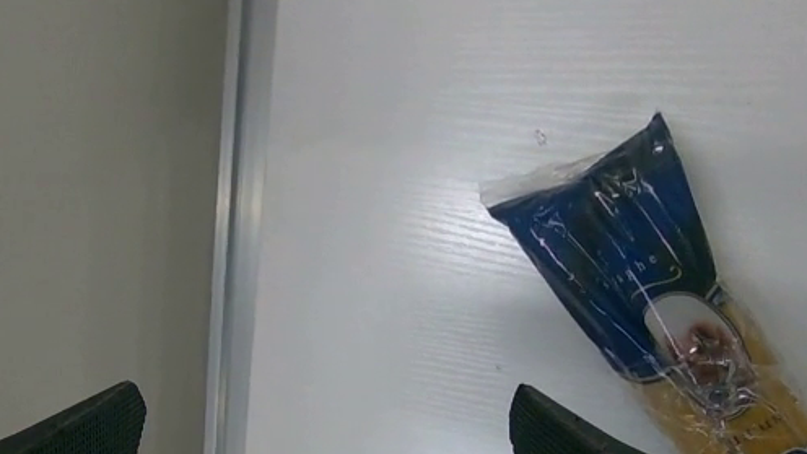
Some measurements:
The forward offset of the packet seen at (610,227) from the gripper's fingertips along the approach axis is 115 mm.
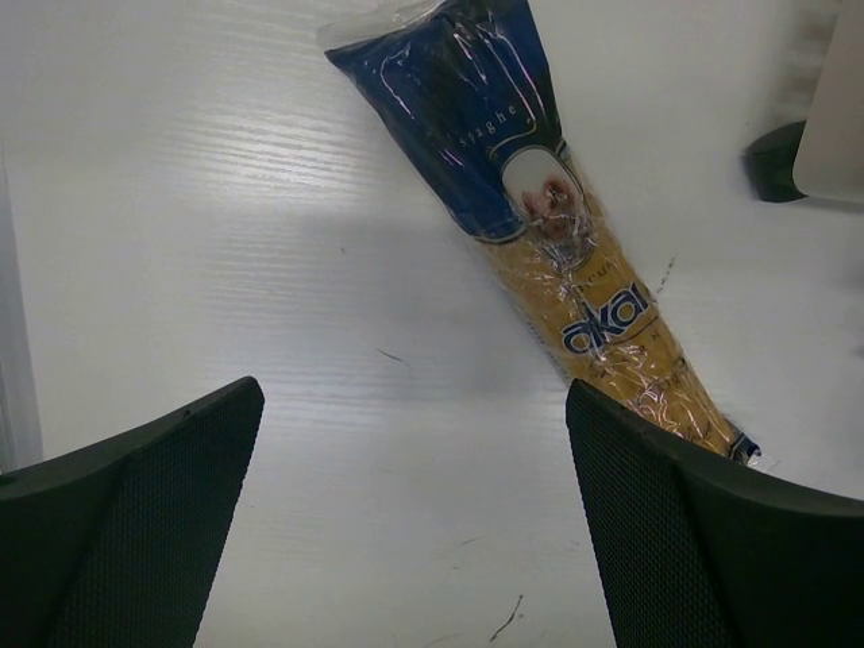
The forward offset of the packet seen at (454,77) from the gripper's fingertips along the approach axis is 116 mm.
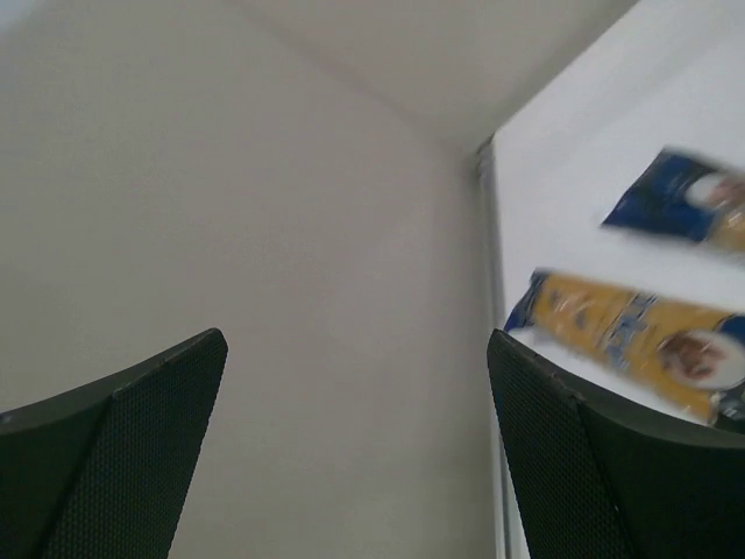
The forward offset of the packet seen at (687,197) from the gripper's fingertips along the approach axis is 173 mm.
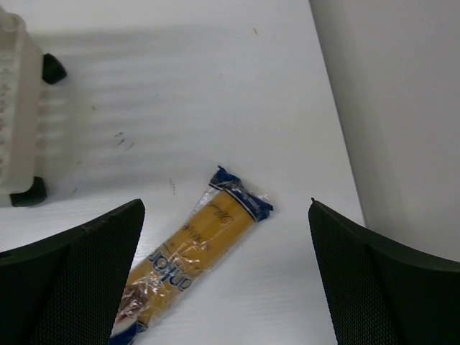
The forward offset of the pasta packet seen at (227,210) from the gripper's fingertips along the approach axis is 82 mm.
